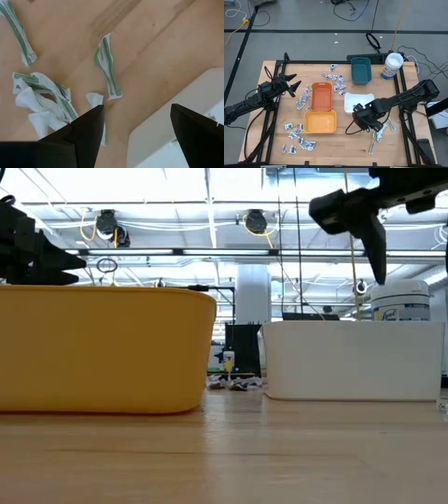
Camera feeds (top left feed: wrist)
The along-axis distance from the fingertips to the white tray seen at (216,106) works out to 1.0 inches.
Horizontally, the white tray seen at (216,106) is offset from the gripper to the right.
